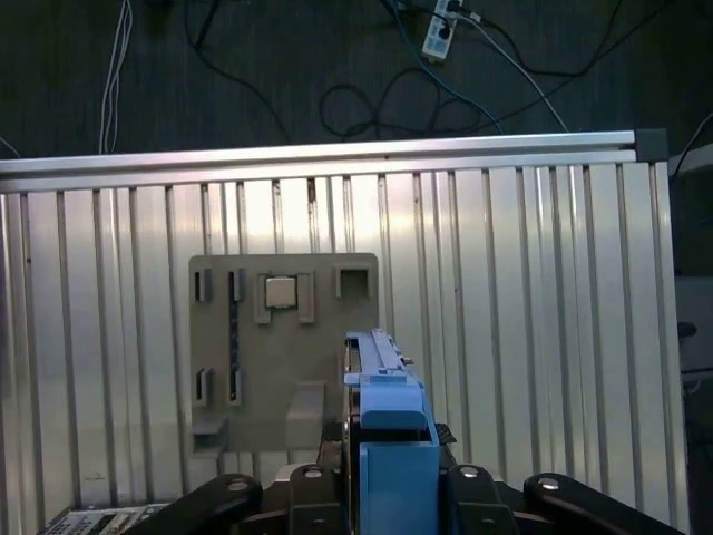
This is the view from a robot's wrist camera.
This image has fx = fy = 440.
**Need depth of the grey fixture plate at <323, 368> from the camera. Reply in plain English.**
The camera sees the grey fixture plate at <323, 368> at a depth of 48.8 centimetres.

**Say the depth of the small square chip at <279, 290>. Reply in plain English.**
In camera coordinates, the small square chip at <279, 290> has a depth of 47.5 centimetres.

**For the log: distance between the small square chip at <279, 290> and the grey fixture plate at <323, 368>? Reply in plain English.**
The straight-line distance between the small square chip at <279, 290> and the grey fixture plate at <323, 368> is 9.9 centimetres.

**Tell me the distance from the viewpoint to the surface at <462, 387>. Reply in plain English.**
Measured from the camera, the surface at <462, 387> is 50.2 centimetres away.

**What is the depth value of the surface at <656, 133>? Reply in plain English.**
The surface at <656, 133> appears at a camera distance of 51.2 centimetres.

**Would you say the surface at <298, 376> is behind the surface at <222, 52>, depth-wise, from the camera's view?**
No

